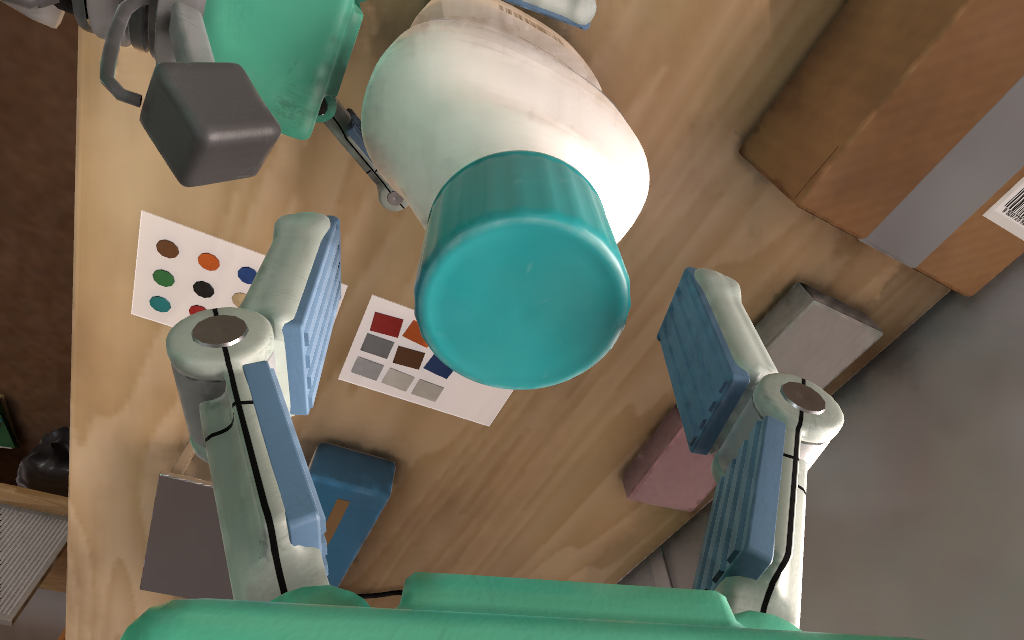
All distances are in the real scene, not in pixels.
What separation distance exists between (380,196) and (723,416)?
19.1cm

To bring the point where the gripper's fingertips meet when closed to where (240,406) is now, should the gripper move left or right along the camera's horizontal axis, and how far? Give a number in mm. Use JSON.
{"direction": "left", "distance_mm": 37}

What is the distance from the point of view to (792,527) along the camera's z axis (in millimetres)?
73

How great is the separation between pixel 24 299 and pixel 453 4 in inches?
69.56

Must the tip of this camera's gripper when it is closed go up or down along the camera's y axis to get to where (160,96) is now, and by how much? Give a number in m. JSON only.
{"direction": "up", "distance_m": 0.051}

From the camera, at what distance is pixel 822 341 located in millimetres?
434

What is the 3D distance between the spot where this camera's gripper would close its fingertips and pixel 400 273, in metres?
0.307

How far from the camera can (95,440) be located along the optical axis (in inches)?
20.49

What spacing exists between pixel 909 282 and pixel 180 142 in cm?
51.1

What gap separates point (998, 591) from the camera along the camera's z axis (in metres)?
0.360

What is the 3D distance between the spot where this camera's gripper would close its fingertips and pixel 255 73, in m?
0.135

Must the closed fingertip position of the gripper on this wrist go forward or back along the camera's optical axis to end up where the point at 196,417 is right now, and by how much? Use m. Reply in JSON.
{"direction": "back", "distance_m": 0.043}

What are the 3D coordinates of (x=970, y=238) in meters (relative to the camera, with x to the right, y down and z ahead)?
(0.269, -0.048, 0.313)

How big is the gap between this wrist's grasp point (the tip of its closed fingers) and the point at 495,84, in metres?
0.077

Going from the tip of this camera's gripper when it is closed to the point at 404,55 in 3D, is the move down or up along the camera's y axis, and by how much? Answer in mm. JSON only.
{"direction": "up", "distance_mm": 79}

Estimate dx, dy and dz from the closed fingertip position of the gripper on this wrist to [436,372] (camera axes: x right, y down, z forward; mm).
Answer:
(-68, 52, 352)

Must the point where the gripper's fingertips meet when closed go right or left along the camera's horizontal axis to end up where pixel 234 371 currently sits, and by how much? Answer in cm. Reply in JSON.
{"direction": "left", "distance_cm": 4.1}

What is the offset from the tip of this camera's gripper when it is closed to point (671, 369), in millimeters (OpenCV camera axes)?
(38, 17, 1)

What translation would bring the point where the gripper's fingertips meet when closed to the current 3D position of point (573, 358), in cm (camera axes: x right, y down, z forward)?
(1.5, 1.4, 0.0)

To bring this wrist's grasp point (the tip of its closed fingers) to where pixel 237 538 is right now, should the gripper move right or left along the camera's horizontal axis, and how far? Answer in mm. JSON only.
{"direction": "left", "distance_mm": 33}
